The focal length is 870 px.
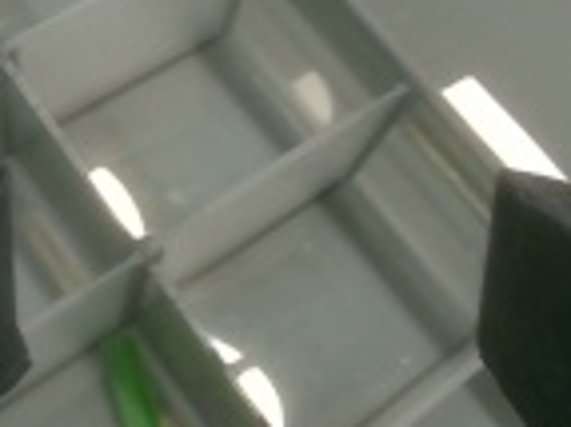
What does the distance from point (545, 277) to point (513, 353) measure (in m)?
0.012

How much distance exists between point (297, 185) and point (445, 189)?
0.151 feet

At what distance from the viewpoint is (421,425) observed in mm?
192

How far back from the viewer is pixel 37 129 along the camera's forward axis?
0.529 ft

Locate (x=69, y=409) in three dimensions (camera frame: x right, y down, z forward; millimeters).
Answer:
(-44, 39, 173)

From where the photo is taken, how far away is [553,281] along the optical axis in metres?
0.091

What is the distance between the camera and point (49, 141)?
159mm

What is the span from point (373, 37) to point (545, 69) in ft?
0.251

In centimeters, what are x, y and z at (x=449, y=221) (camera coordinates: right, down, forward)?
(3.7, 0.2, 21.0)

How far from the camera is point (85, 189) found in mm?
155

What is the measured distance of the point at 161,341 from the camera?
0.558ft

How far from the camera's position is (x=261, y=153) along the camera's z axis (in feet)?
0.679

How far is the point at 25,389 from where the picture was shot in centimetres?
17.0

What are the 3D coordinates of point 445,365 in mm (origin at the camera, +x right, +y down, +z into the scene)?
(34, 33, 198)

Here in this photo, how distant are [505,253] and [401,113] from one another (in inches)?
3.36

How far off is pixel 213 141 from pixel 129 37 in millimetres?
34

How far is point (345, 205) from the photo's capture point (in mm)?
206
